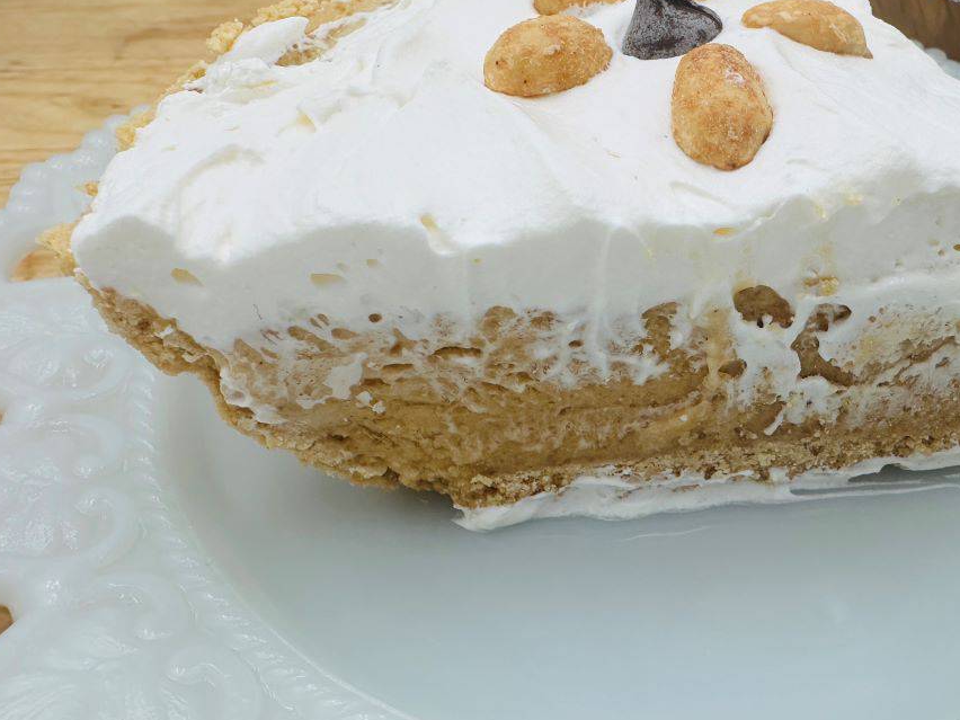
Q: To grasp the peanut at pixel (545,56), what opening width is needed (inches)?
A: 0.3 inches.
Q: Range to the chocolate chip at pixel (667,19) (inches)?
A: 8.1 inches.
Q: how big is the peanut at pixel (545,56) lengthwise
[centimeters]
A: 1.3 centimeters.
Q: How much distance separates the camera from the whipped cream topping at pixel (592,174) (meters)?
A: 0.188 meters.
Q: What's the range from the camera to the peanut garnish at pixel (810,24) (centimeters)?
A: 20.7 centimeters.
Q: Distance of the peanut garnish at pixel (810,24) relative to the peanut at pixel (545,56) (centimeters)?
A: 3.1 centimeters.
